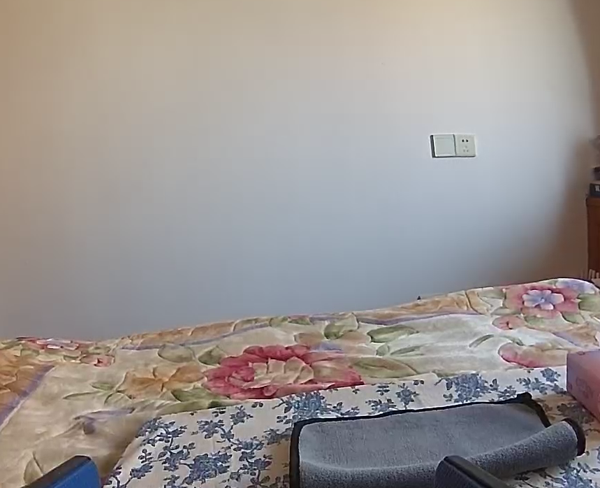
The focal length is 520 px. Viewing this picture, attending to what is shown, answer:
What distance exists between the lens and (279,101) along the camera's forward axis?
1.764 m

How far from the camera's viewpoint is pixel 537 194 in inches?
72.52

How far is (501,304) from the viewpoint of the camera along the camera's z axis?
1.073 m

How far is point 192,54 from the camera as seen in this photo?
5.665 feet

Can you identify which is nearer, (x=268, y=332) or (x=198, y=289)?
(x=268, y=332)

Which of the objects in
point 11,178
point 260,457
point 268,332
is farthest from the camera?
point 11,178

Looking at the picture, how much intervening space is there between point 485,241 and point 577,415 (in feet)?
4.527

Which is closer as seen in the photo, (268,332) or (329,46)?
(268,332)

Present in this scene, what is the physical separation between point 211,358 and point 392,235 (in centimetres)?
105.3

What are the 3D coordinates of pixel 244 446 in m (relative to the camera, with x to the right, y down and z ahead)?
(-0.062, 0.225, 0.548)

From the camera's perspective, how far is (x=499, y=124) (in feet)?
5.952

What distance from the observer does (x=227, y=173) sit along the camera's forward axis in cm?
177.8

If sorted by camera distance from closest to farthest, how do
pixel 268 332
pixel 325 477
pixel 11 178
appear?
1. pixel 325 477
2. pixel 268 332
3. pixel 11 178

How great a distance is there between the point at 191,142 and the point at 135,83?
0.302 m

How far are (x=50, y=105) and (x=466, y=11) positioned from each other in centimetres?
156.3

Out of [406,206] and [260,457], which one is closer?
[260,457]

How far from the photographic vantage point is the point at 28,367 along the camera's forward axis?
0.839m

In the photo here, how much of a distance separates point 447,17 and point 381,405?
1618 mm

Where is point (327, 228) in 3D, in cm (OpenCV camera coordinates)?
(9.5, -5.6, 181.5)

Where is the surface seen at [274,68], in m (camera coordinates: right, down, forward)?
(-0.083, -0.620, 1.752)

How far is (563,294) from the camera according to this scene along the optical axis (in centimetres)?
107.0

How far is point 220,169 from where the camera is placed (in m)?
1.775

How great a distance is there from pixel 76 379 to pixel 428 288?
134.0 centimetres
